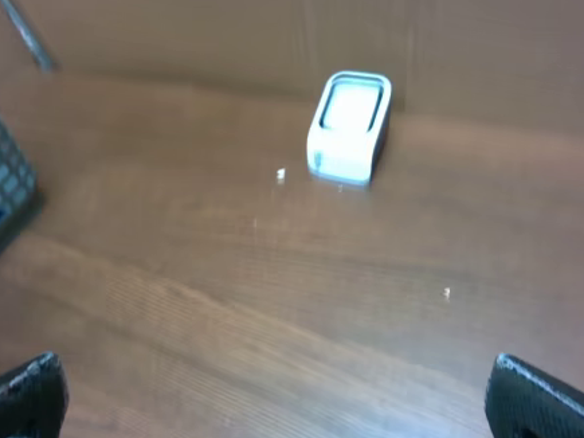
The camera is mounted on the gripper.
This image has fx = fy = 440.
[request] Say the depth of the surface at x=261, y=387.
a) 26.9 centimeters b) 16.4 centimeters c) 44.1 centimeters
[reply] c) 44.1 centimeters
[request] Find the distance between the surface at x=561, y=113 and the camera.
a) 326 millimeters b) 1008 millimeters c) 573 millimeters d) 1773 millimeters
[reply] c) 573 millimeters
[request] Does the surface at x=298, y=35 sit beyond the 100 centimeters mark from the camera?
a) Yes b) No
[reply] b) No
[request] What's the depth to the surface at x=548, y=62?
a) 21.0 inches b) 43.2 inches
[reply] a) 21.0 inches
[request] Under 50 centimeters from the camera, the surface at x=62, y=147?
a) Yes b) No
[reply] b) No
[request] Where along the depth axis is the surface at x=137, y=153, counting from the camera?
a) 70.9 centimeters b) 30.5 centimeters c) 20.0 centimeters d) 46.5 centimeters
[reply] a) 70.9 centimeters
